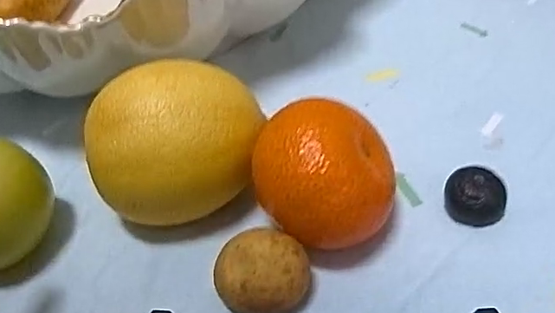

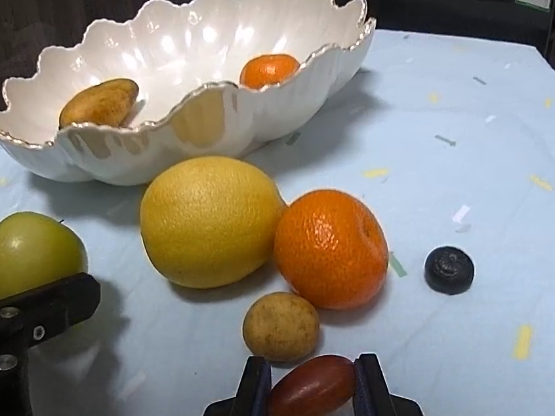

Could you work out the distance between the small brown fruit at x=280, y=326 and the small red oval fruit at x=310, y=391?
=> Looks like 3.4 cm.
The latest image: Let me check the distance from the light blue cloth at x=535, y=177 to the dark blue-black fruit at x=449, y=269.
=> Estimated: 10.3 cm.
